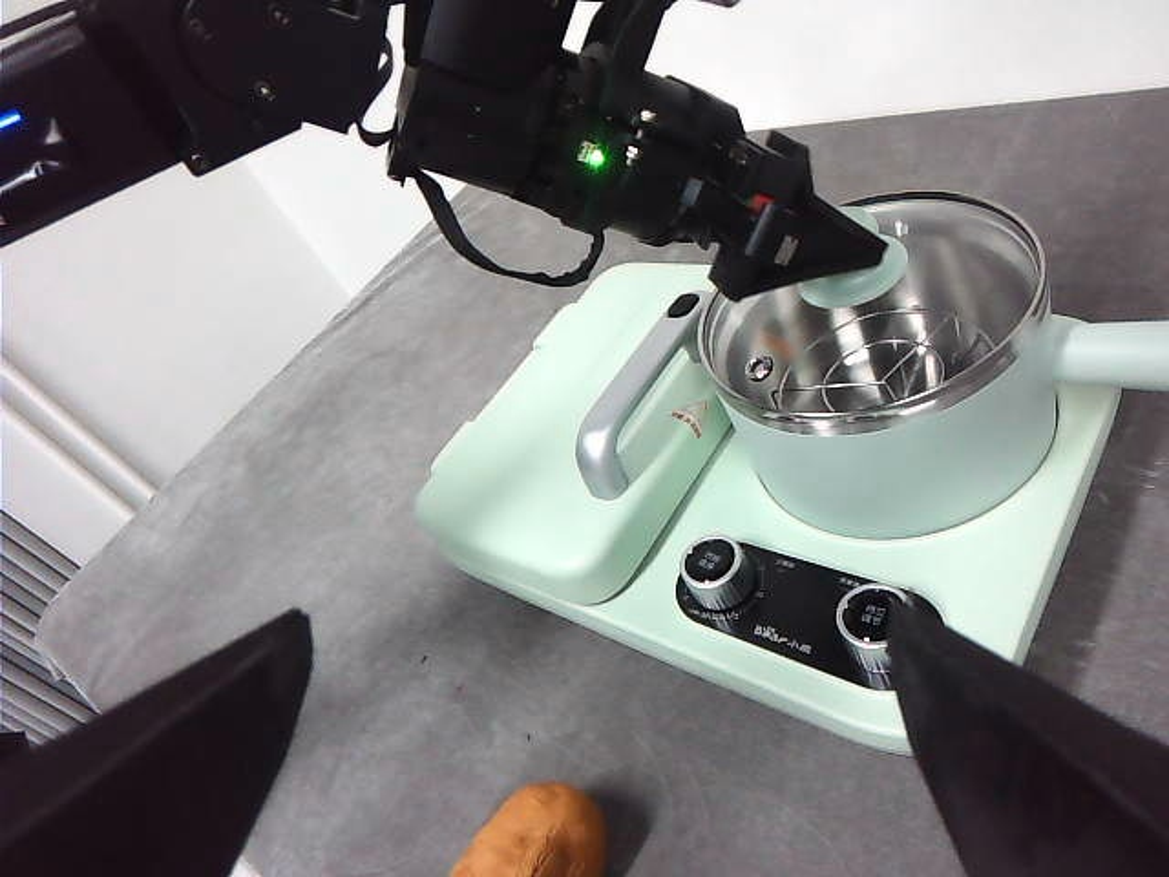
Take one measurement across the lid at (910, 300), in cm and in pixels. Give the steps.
Real size: about 14.9 cm
Edge pixels: (743, 412), (1024, 225)
Size in pixels = sqrt((1024 - 743)^2 + (412 - 225)^2) = 338 px
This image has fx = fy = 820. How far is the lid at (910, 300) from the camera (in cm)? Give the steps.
Depth = focal length * real size / size in pixels = 820 * 14.9 / 338 = 36.1 cm
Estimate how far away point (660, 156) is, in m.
0.315
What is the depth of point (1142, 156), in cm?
58.1
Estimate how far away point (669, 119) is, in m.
0.308
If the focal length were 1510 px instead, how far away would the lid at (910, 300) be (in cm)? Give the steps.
Depth = focal length * real size / size in pixels = 1510 * 14.9 / 338 = 66.6 cm
